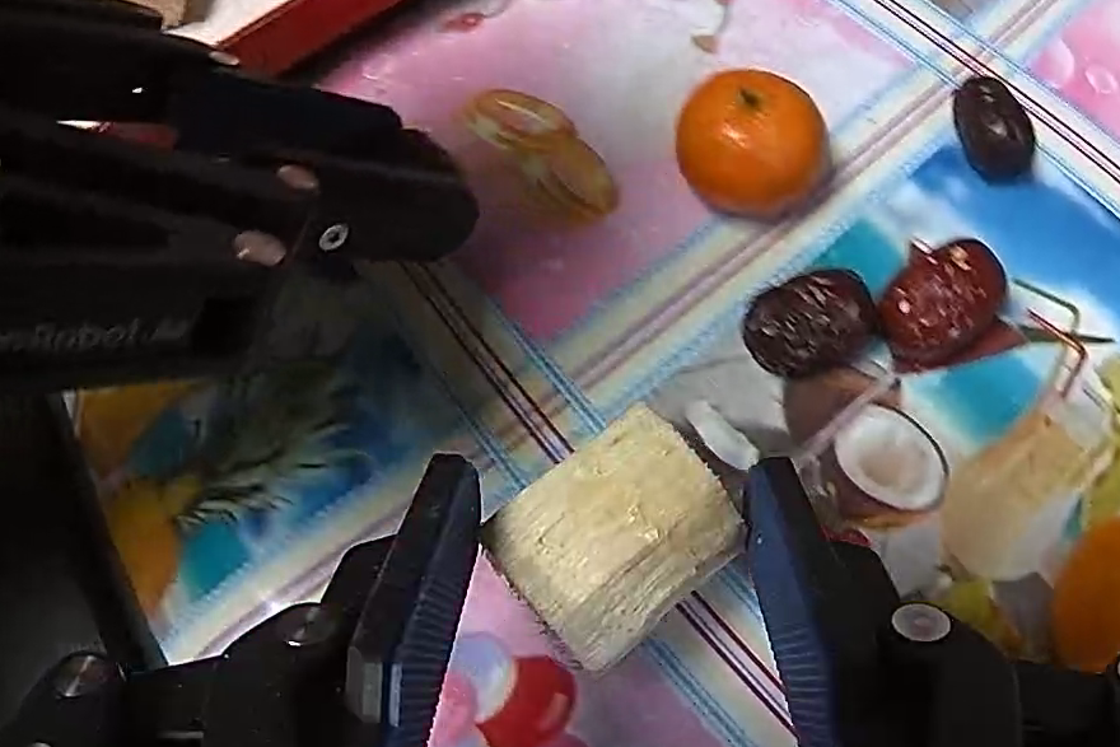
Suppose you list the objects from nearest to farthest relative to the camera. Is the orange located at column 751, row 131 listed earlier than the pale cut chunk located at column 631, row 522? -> no
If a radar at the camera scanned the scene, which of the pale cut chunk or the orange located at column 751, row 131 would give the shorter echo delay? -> the pale cut chunk
